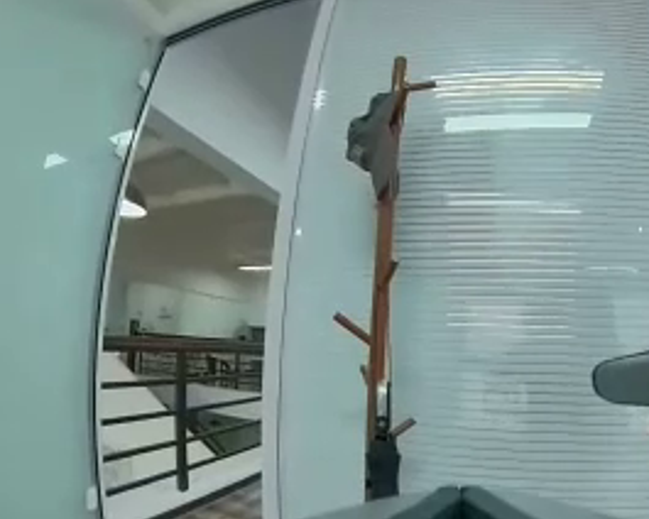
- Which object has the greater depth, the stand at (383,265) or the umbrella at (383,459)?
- It's the stand.
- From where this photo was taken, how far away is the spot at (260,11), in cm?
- Its depth is about 143.6 cm.
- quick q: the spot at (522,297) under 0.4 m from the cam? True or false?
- False
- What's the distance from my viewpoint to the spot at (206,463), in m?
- About 2.284 m.
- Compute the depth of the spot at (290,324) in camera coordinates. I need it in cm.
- 97.6 cm.
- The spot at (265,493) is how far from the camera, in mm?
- Maybe 906 mm.
